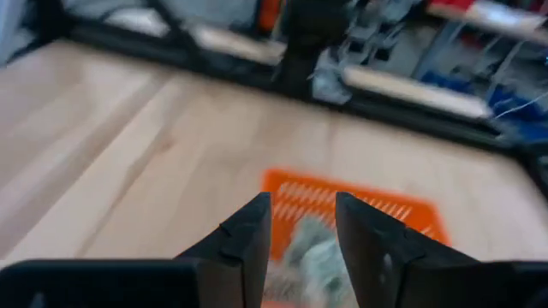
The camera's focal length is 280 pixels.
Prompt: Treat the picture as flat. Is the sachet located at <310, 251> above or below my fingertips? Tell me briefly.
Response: The sachet located at <310, 251> appears below the fingertips in the picture.

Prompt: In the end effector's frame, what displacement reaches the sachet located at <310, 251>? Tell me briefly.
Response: 16 millimetres right, 91 millimetres down and 82 millimetres forward.

